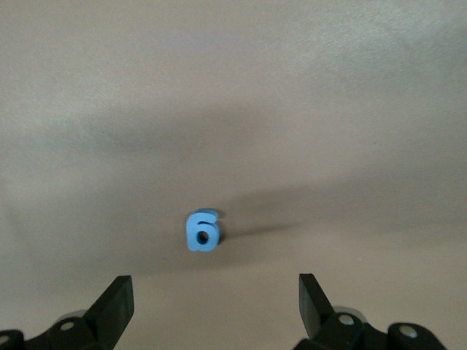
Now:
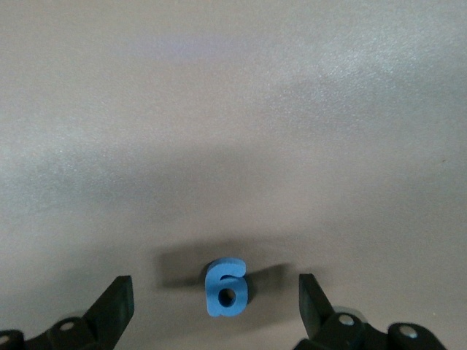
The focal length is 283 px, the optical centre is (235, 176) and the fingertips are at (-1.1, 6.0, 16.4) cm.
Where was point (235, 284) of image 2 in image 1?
[209, 228]
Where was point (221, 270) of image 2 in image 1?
[198, 218]
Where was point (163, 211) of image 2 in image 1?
[158, 166]
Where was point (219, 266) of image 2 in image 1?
[197, 214]
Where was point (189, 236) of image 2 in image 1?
[175, 191]
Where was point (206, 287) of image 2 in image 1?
[186, 229]
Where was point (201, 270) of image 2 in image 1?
[184, 217]
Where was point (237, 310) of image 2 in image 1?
[211, 247]
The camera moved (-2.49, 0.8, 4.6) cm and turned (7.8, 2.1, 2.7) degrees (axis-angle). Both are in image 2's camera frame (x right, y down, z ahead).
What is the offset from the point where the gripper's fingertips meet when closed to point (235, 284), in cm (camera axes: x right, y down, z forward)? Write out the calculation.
Same point in image 1: (209, 228)
Lens distortion: small
With the camera's turn undone = (209, 228) rotated by (-7.8, -2.1, -2.7) degrees = (201, 271)
Shift in x = 201 - 235 = -34 px
Pixels from centre = 201 - 235 = -34 px
Depth = (focal length * move right - pixels from centre * move ahead) / shift = (283 * (-2.49) - (-34) * 4.6) / (-34) = (-704.67 - (-156.4)) / (-34) = -548.27 / (-34) = 16.1 cm
Right of the camera = (x - centre x) * depth / focal length = (235 - 235) * 16.1 / 283 = 0.0 cm
Down from the camera = (y - centre y) * depth / focal length = (284 - 176) * 16.1 / 283 = 6.1 cm
Offset = (right, down, depth) - fingertips = (0.0, 6.1, 16.1) - (-1.1, 6.0, 16.4) = (1.1, 0.1, -0.3) cm
Between the fingers? yes
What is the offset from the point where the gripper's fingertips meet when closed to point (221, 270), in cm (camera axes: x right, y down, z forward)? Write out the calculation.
Same point in image 1: (198, 218)
Lens distortion: small
With the camera's turn undone = (198, 218) rotated by (-7.8, -2.1, -2.7) degrees = (189, 261)
Shift in x = 189 - 221 = -32 px
Pixels from centre = 189 - 235 = -46 px
Depth = (focal length * move right - pixels from centre * move ahead) / shift = (283 * (-2.49) - (-46) * 4.6) / (-32) = (-704.67 - (-211.6)) / (-32) = -493.07 / (-32) = 15.4 cm
Right of the camera = (x - centre x) * depth / focal length = (221 - 235) * 15.4 / 283 = -0.8 cm
Down from the camera = (y - centre y) * depth / focal length = (270 - 176) * 15.4 / 283 = 5.1 cm
Offset = (right, down, depth) - fingertips = (-0.8, 5.1, 15.4) - (-1.1, 6.0, 16.4) = (0.3, -0.9, -1.0) cm
Between the fingers? yes
